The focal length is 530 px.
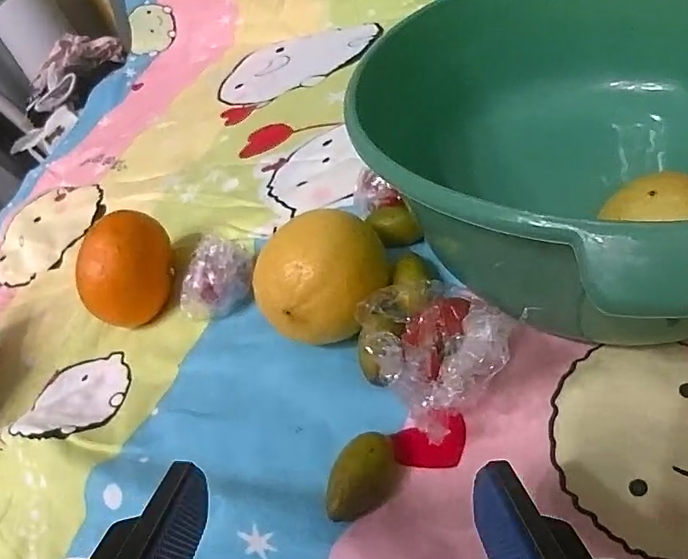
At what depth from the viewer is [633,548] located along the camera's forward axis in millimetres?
116

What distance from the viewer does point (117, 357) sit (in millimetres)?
268

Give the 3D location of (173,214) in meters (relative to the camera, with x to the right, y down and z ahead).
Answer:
(-0.116, -0.046, 0.346)

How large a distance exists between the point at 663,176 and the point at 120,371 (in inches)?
10.25

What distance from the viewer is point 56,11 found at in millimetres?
994

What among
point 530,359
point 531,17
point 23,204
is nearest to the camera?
point 530,359

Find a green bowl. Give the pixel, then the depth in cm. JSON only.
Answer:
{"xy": [603, 8], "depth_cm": 22.7}

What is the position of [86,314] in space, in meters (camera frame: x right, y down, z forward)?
(-0.165, 0.019, 0.309)

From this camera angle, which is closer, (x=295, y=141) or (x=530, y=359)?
(x=530, y=359)

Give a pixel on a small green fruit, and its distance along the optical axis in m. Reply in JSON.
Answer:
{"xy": [358, 476], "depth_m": 0.154}

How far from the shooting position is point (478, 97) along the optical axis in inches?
10.26

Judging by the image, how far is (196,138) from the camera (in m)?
0.42

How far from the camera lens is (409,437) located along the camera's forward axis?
0.567 ft

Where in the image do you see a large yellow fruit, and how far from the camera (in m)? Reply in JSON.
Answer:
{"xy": [319, 276], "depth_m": 0.190}

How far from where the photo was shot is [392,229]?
0.24m

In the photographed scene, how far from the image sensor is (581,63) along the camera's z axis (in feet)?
0.82

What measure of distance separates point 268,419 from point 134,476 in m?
0.06

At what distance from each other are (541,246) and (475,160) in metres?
0.13

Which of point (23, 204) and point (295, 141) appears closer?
point (295, 141)
